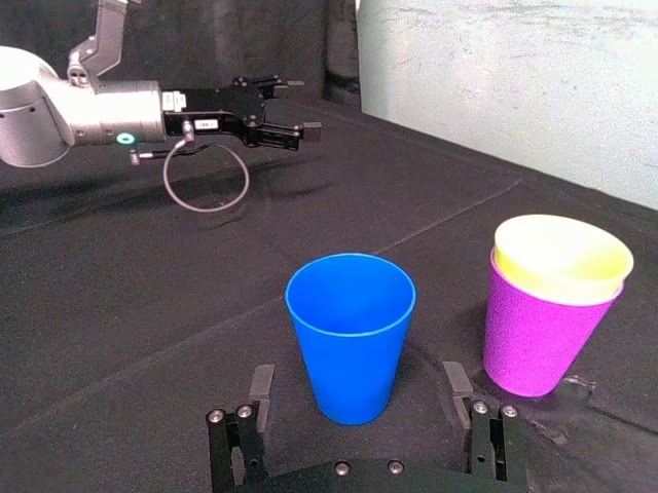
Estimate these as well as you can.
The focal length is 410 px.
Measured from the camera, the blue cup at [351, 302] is 24.1 centimeters away.
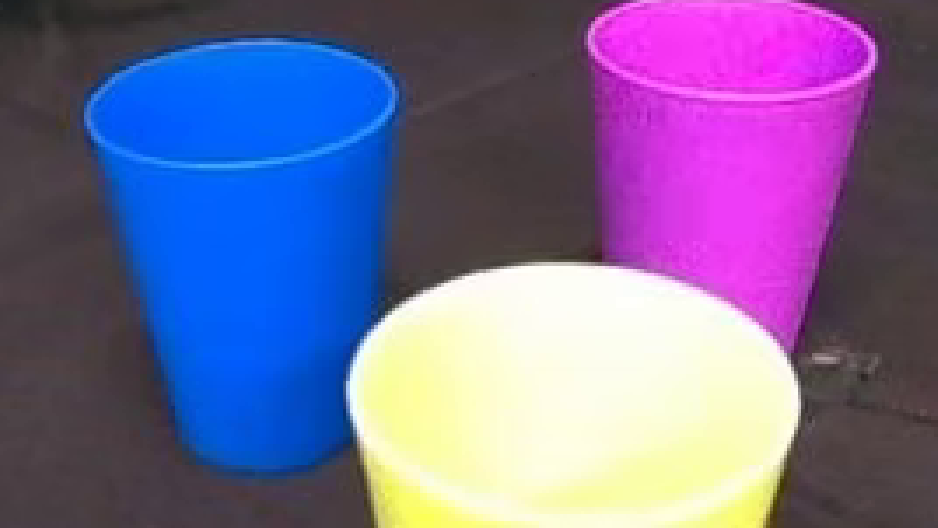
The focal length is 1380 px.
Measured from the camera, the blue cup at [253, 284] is 27.4 centimeters away.
